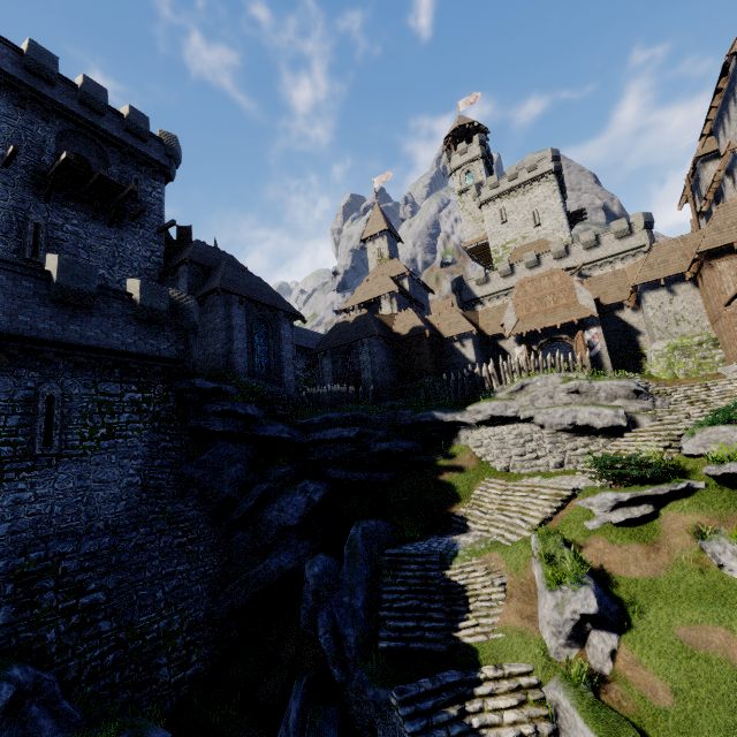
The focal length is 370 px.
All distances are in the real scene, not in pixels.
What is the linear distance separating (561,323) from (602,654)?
22.2 m

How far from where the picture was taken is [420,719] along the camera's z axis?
938 cm

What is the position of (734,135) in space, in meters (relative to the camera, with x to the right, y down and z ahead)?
(21.69, -13.83, 21.86)

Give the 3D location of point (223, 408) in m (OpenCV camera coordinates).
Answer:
(-7.07, 1.94, 18.02)

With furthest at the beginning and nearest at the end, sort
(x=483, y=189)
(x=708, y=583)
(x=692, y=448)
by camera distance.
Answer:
(x=483, y=189) → (x=692, y=448) → (x=708, y=583)

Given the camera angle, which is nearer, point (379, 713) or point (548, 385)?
point (379, 713)

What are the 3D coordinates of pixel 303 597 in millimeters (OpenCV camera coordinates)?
(-2557, 8985, 14484)

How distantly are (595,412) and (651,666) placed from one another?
1150cm

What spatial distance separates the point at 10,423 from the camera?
1276 centimetres

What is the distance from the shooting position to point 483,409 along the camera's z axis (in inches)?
856

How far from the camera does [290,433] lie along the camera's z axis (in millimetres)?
20219

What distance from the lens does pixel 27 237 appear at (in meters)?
18.7

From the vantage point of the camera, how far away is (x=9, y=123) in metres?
19.4

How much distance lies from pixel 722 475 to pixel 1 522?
76.2 feet

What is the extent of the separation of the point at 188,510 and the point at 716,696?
1820 cm

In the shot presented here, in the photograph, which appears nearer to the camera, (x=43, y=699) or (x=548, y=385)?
(x=43, y=699)

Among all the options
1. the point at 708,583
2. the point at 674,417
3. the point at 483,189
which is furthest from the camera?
the point at 483,189

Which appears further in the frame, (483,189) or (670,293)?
(483,189)

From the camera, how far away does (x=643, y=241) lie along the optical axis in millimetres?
37969

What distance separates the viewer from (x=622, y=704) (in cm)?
893

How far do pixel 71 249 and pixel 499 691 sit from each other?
27.4 meters

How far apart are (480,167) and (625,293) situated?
38.7m

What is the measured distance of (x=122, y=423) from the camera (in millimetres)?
15695
